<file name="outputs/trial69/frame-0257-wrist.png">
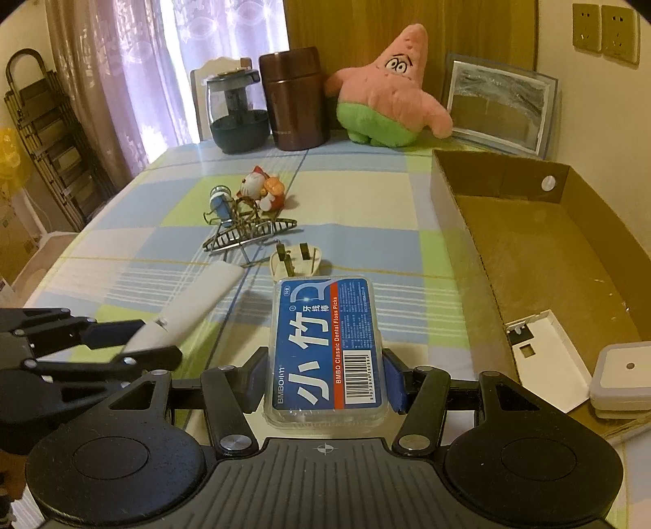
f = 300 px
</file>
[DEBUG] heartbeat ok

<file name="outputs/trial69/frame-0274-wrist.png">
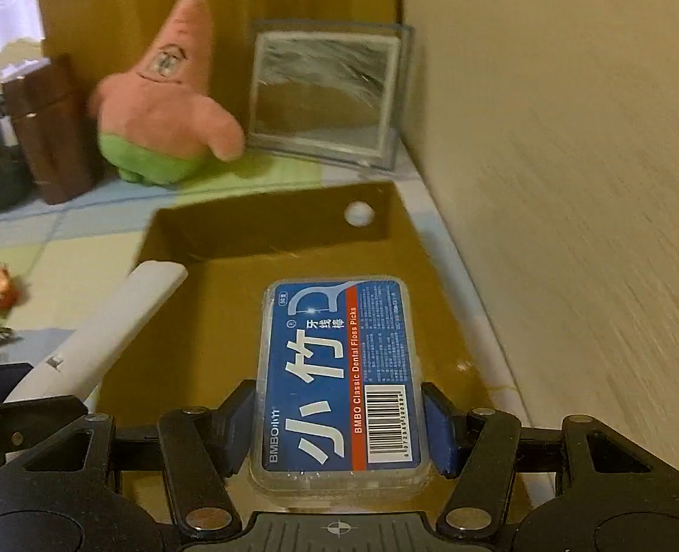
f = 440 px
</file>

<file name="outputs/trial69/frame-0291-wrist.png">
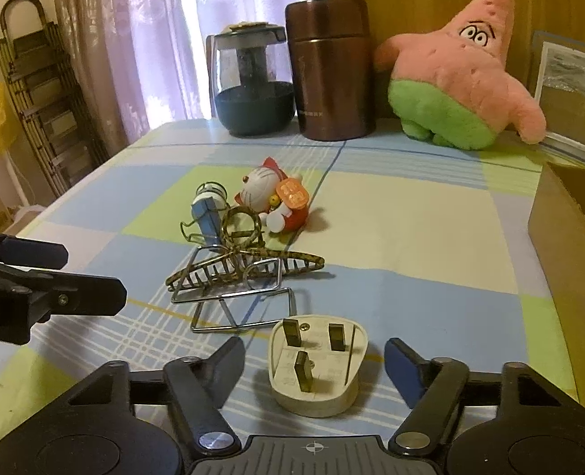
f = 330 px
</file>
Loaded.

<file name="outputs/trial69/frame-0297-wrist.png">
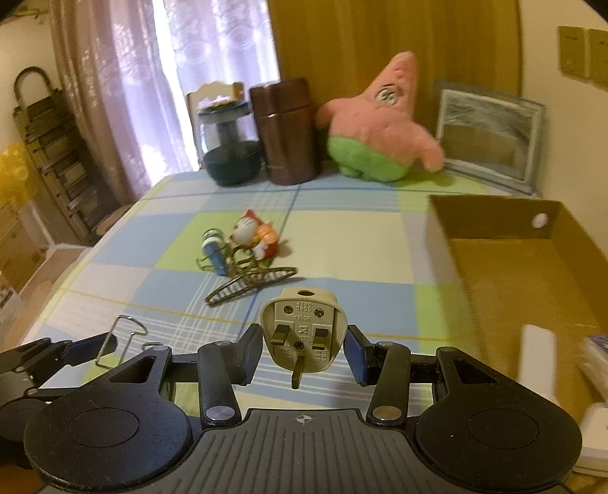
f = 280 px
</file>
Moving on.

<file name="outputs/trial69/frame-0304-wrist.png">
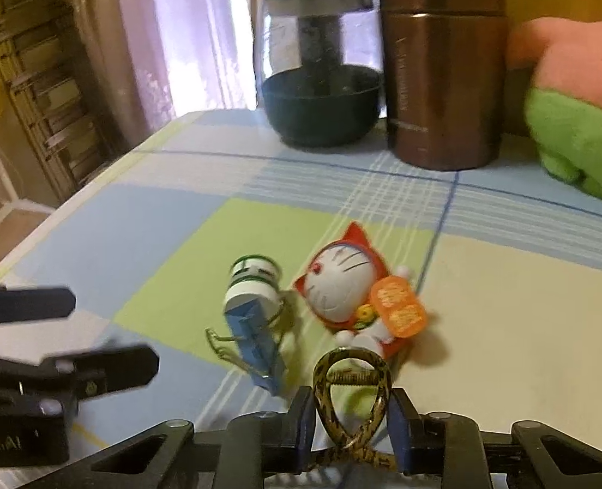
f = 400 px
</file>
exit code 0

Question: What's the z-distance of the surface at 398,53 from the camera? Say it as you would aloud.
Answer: Three hundred eight millimetres.

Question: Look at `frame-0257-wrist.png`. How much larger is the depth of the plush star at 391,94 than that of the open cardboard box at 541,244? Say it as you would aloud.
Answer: One hundred twenty-six millimetres.

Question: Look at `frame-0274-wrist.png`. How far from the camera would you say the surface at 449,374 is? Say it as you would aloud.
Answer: Two hundred seventy-five millimetres.

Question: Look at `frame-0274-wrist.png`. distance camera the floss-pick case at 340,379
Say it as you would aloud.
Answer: One hundred twenty-eight millimetres.

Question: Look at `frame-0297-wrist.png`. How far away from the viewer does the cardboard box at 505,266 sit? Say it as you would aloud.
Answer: Two hundred eighty millimetres.

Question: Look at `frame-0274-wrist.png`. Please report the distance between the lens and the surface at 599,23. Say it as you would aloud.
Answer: One hundred sixty-one millimetres.

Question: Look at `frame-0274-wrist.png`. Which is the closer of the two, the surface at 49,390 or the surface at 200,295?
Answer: The surface at 49,390.

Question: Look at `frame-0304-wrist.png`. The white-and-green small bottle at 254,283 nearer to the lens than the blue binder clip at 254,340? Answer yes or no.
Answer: No.

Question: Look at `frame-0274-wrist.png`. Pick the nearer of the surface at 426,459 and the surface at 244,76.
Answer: The surface at 426,459.

